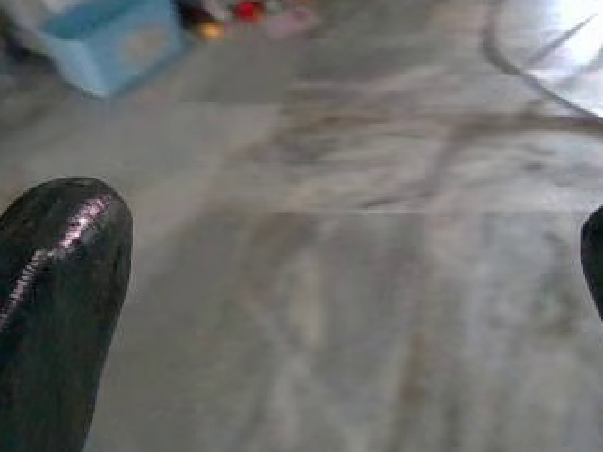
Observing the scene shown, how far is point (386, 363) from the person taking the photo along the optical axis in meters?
0.968

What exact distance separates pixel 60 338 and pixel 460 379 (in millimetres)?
896

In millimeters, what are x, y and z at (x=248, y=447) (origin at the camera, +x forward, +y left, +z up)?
(923, 65, -274)

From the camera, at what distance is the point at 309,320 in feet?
3.447

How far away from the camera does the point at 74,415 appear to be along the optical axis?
0.087 m

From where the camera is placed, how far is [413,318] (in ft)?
3.322

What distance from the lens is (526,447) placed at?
0.848 metres

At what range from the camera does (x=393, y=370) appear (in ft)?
3.144

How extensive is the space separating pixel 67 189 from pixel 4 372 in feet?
0.106

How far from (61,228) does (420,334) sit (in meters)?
0.937

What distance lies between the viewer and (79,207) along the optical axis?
89mm

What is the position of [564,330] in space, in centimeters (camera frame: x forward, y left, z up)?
(94.5, -34.0, -13.5)

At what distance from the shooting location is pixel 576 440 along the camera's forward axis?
2.765 ft

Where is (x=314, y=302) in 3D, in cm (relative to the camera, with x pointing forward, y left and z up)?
(107.4, -2.0, -11.0)

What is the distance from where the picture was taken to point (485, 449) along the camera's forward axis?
857 millimetres
